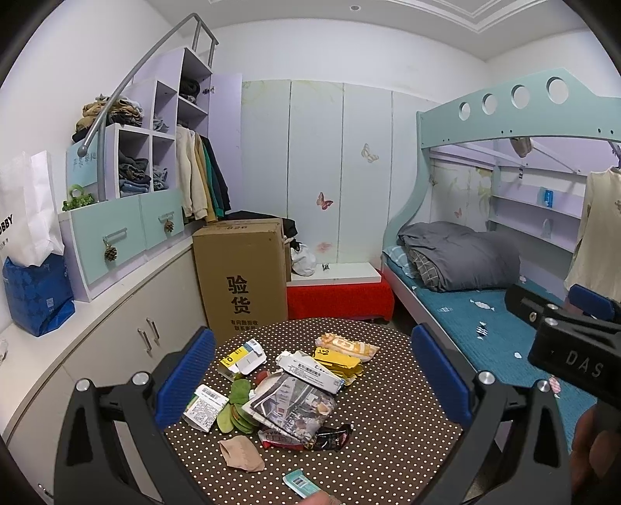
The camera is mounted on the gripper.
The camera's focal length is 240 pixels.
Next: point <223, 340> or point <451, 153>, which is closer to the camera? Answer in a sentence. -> Measured from the camera, the closer of point <223, 340> and point <451, 153> is point <223, 340>.
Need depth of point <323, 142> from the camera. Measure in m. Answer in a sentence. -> The depth of point <323, 142> is 1.62m.
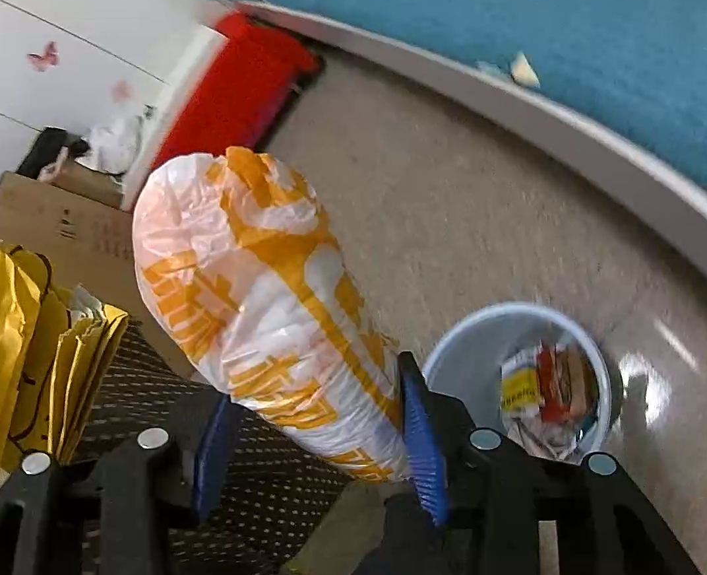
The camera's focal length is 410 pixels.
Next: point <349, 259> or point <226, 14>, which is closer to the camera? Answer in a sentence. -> Measured from the camera, the closer of point <349, 259> and point <226, 14> is point <349, 259>.
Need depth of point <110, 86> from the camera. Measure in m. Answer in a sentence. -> The depth of point <110, 86> is 1.19m.
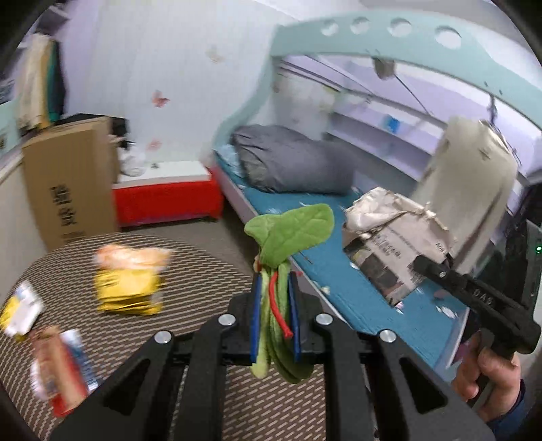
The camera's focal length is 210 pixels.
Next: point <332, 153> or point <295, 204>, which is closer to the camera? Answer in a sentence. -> Measured from the camera, the closer of point <332, 153> and point <295, 204> is point <295, 204>.
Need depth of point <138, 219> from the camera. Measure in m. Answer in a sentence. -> The depth of point <138, 219> is 1.21m.
